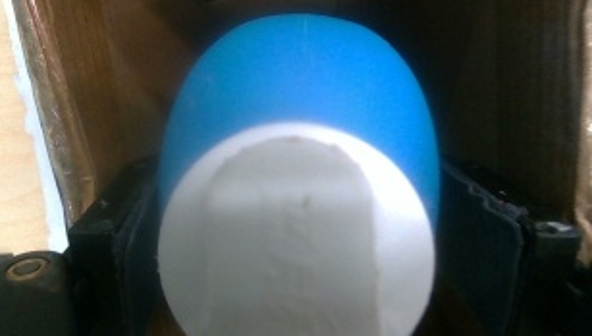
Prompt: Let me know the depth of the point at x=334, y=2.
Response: 8.6 in.

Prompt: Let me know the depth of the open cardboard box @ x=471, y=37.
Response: 4.3 in.

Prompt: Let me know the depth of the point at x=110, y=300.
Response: 2.6 in.

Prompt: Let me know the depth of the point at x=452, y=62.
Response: 4.8 in.

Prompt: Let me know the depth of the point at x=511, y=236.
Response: 2.8 in.

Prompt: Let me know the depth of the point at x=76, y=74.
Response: 3.1 in.

